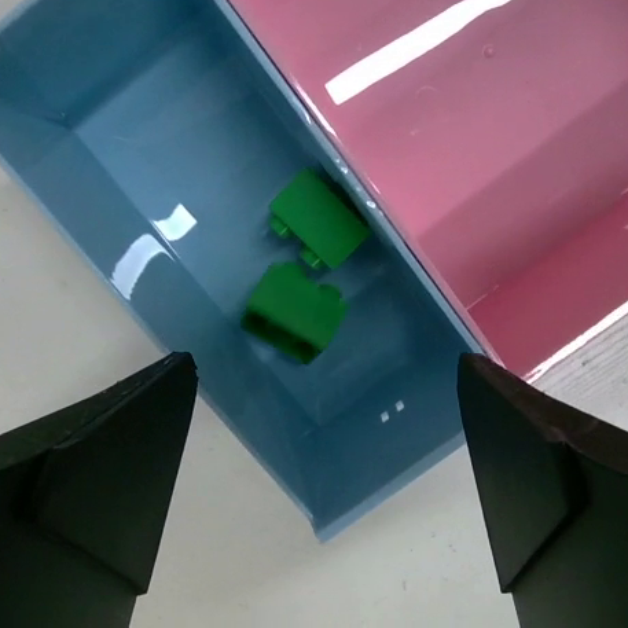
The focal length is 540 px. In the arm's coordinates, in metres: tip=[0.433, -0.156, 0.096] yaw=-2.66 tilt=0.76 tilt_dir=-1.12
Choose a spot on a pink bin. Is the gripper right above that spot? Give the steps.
Pink bin: at (561, 129)
Where the gripper would land: (324, 332)
Error right in the picture ≈ 0.096 m
Error up in the picture ≈ 0.077 m
Picture right, in the arm's axes = (cos(yaw), sin(yaw)) = (cos(-2.66), sin(-2.66)) = (-0.886, -0.463)
Picture up, in the arm's axes = (-sin(yaw), cos(yaw)) = (0.463, -0.886)
Move = error right × picture right + error up × picture up = 0.096 × (-0.886, -0.463) + 0.077 × (0.463, -0.886) = (-0.049, -0.113) m
Target = tip + move = (0.433, -0.156) + (-0.049, -0.113) = (0.384, -0.269) m
Distance to move = √((-0.049)² + (-0.113)²) = 0.123 m
Lined up (within 0.02 m)? 0.123 ≥ 0.02, so no
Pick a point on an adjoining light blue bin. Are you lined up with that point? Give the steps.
Adjoining light blue bin: at (124, 95)
Where the gripper would land: (324, 332)
Error right in the picture ≈ -0.075 m
Error up in the picture ≈ 0.090 m
Picture right, in the arm's axes = (cos(yaw), sin(yaw)) = (cos(-2.66), sin(-2.66)) = (-0.886, -0.463)
Picture up, in the arm's axes = (-sin(yaw), cos(yaw)) = (0.463, -0.886)
Move = error right × picture right + error up × picture up = -0.075 × (-0.886, -0.463) + 0.090 × (0.463, -0.886) = (0.108, -0.045) m
Target = tip + move = (0.433, -0.156) + (0.108, -0.045) = (0.541, -0.201) m
Distance to move = √(0.108² + (-0.045)²) = 0.117 m
Lined up (within 0.02 m)? 0.117 ≥ 0.02, so no
